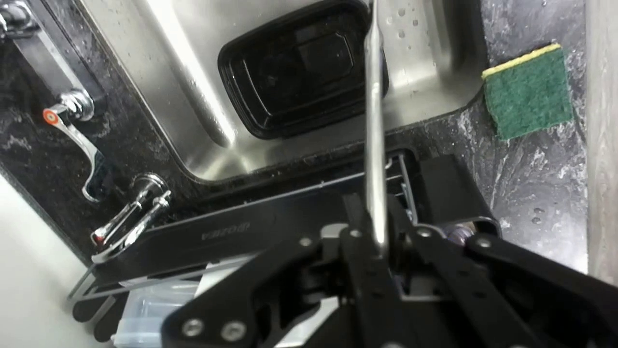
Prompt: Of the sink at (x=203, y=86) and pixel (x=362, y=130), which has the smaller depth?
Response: Pixel (x=362, y=130)

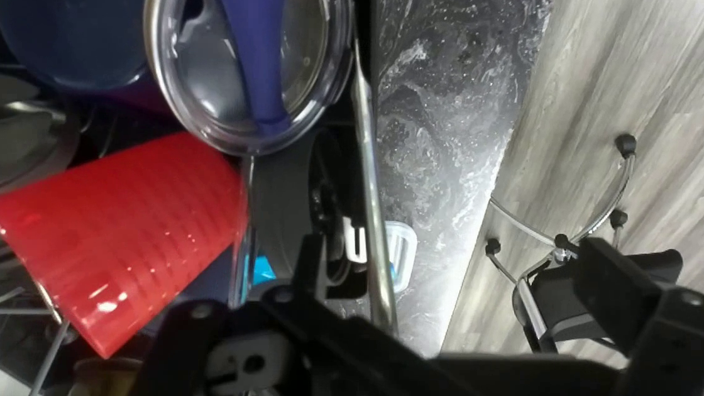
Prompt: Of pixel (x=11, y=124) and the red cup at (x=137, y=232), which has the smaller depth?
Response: The red cup at (x=137, y=232)

